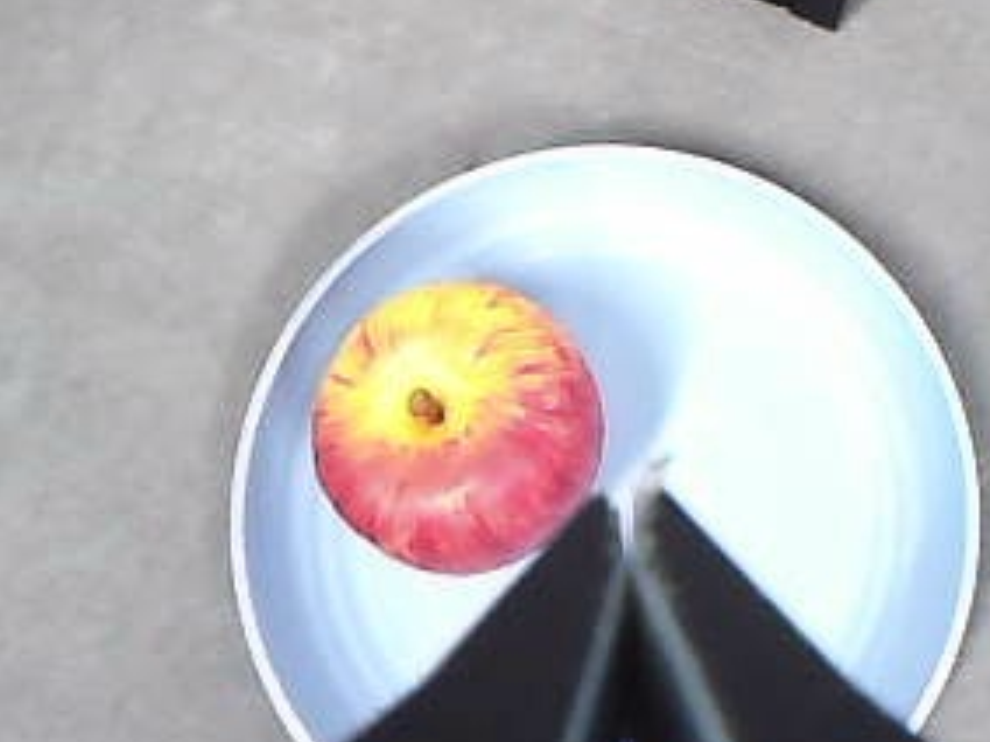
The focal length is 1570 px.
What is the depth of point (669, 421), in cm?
45.1
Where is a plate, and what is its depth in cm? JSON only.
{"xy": [767, 365], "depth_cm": 45.5}
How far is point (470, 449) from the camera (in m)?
0.385
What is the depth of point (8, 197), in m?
0.467
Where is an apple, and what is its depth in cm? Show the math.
Position in the image: (456, 407)
Edges: (355, 530), (557, 327)
Size in the image = √((557 - 355)² + (530 - 327)²) = 286 px
Physical size ≈ 7.1 cm
Distance = focal length × physical size / size in the image = 1570 × 7.1 / 286 = 39.0 cm
